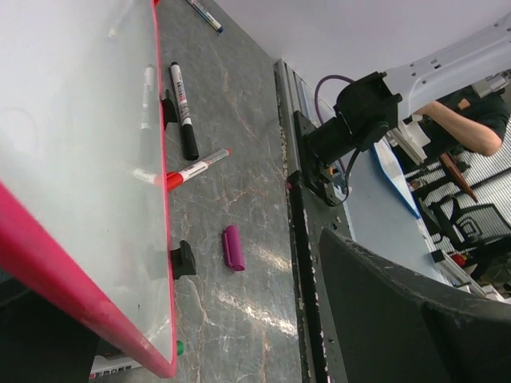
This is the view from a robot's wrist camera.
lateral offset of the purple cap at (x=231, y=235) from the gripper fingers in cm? Relative to the jaws, the side-to-side position of the purple cap at (x=231, y=235) is 0.9 centimetres right.
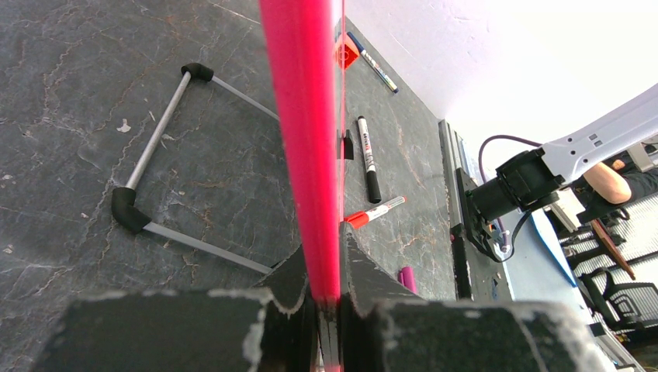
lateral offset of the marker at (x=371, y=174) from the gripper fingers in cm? Relative to the jaws, the side-to-side position of the marker at (x=371, y=174) is 4.4 centimetres right.
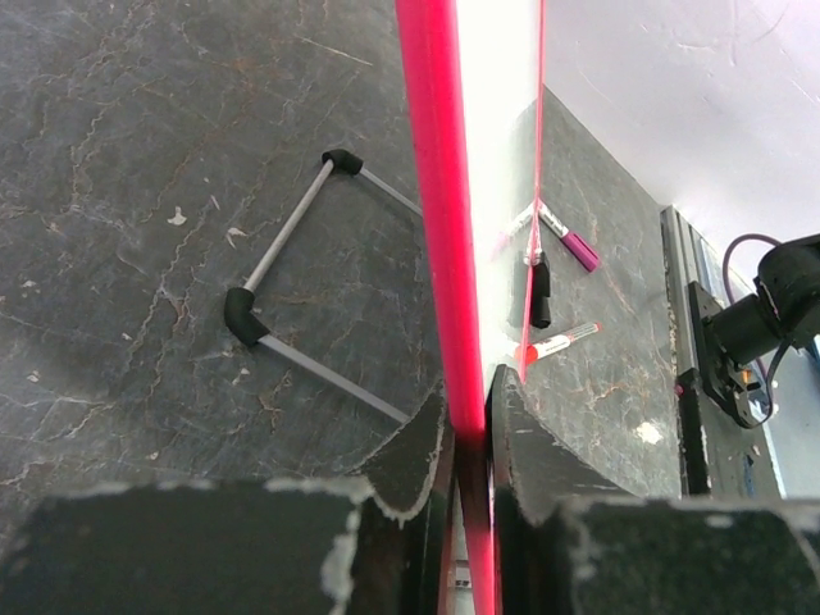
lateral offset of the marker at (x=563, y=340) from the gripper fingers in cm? Relative to the jaws, the side-to-side position of the marker at (x=563, y=340) is 5.8 centimetres right.
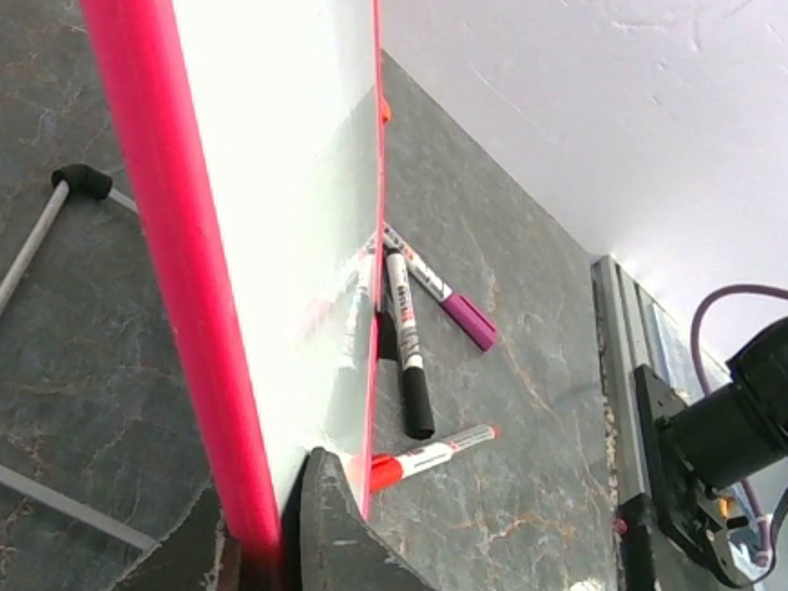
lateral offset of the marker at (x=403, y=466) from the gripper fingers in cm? Relative to the jaws, the side-to-side position of the marker at (x=403, y=466) is 5.4 centimetres right.
